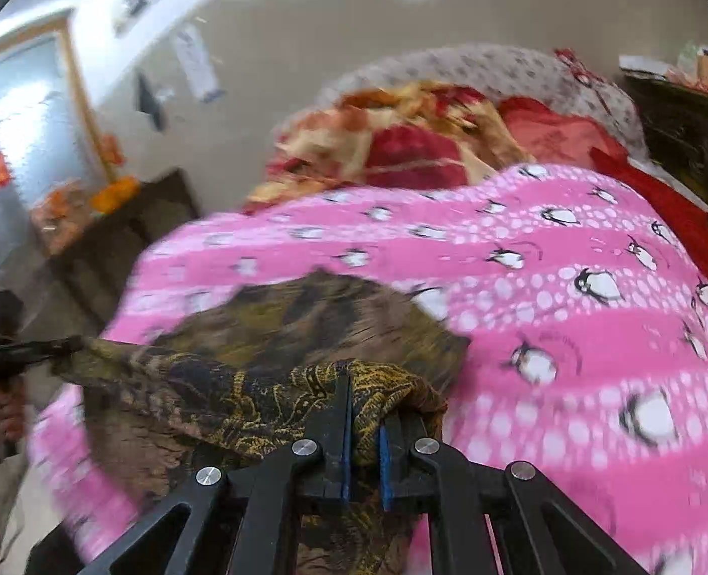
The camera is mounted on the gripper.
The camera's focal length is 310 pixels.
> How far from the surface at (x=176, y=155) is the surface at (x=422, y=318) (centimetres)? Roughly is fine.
191 cm
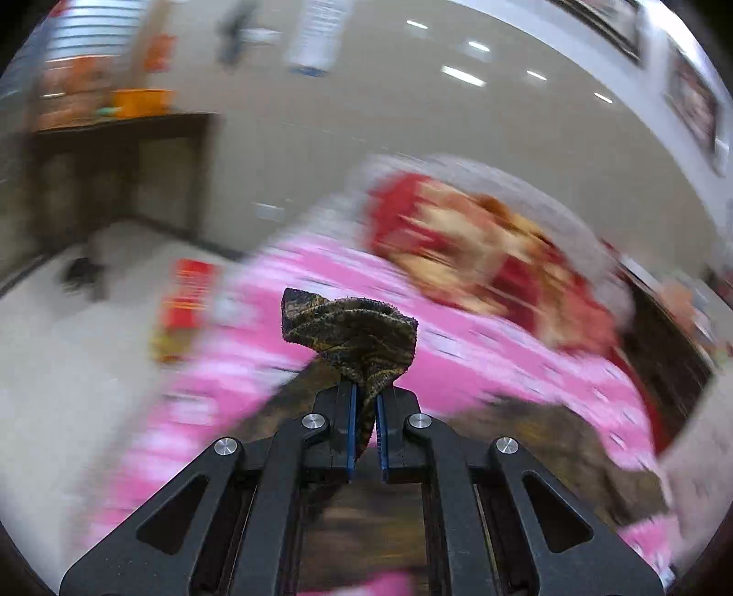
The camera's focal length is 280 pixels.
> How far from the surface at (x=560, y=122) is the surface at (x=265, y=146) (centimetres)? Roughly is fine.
140 cm
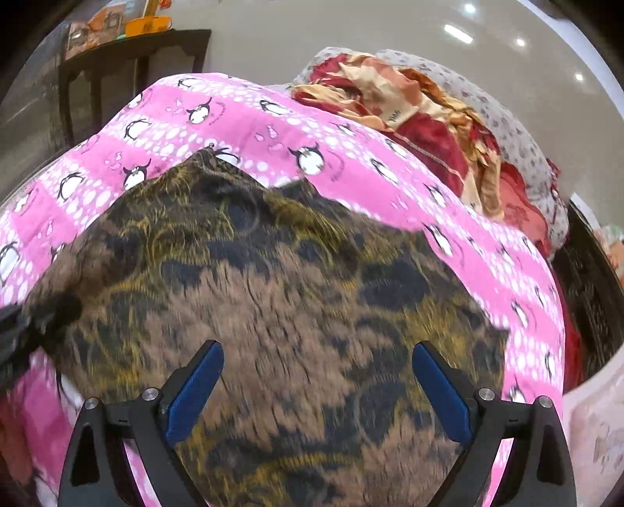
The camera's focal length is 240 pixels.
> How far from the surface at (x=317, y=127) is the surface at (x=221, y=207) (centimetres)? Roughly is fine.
19 cm
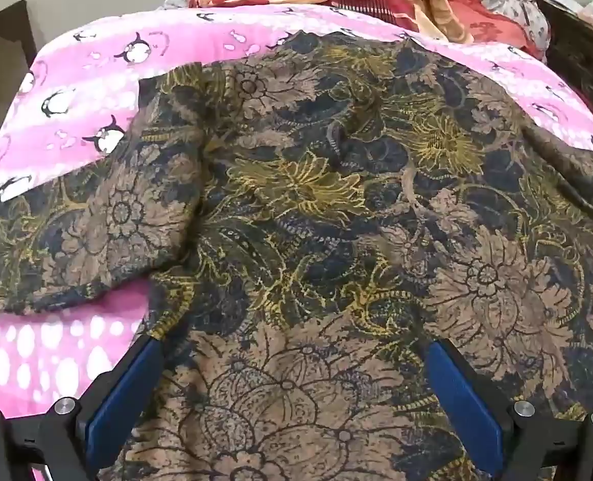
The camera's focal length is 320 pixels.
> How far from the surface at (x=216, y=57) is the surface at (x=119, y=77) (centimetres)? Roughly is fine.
13 cm
